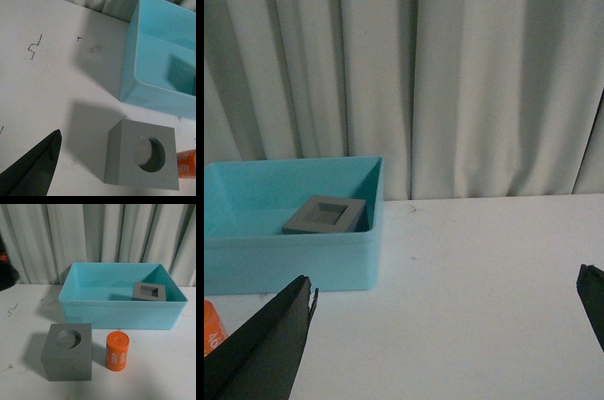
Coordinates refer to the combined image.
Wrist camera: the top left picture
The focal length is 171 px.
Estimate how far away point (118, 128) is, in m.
0.264
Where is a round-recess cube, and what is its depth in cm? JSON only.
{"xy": [142, 158], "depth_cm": 24.4}
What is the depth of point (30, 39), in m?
0.364
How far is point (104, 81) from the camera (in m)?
0.370
